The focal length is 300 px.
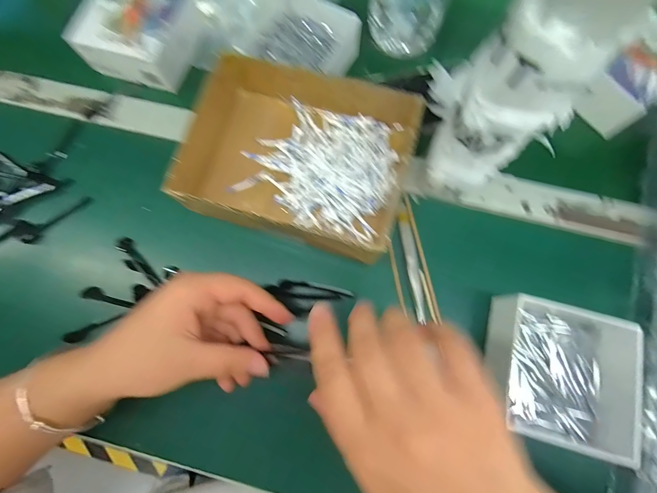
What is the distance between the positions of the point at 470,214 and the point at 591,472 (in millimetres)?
262

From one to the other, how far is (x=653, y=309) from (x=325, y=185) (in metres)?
0.313

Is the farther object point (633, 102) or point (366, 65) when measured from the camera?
point (366, 65)

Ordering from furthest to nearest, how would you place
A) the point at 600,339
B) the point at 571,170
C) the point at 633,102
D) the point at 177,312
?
the point at 571,170 > the point at 633,102 > the point at 600,339 > the point at 177,312

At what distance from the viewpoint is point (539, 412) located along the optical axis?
257mm

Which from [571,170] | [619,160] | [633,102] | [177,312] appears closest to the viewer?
[177,312]

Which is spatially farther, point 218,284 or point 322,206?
point 322,206

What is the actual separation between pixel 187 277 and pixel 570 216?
14.47 inches

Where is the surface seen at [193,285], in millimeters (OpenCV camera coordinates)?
(-93, 26, 202)

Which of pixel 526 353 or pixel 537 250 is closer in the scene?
pixel 526 353

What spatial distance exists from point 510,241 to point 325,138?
245mm

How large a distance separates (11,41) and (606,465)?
1.078 m

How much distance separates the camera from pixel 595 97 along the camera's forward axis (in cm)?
31.8

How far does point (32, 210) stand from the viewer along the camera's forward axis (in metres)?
0.314

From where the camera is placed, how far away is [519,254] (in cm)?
33.9

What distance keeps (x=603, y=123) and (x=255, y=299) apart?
0.412m

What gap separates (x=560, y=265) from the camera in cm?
31.1

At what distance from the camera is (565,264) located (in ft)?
1.011

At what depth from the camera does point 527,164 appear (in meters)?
0.425

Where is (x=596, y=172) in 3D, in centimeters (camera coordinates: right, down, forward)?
(33.1, -9.2, 36.6)

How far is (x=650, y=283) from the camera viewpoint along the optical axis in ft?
0.867

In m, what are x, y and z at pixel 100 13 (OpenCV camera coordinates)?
(-0.247, -0.253, 0.320)

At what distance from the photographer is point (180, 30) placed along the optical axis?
1.104ft
